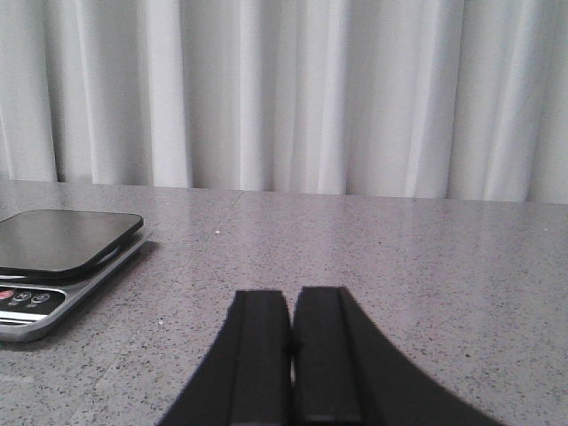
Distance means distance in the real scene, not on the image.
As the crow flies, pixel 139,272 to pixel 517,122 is 578 millimeters.
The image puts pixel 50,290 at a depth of 339 millimeters.
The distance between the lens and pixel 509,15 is 633 millimeters.
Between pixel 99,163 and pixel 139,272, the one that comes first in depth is pixel 139,272.
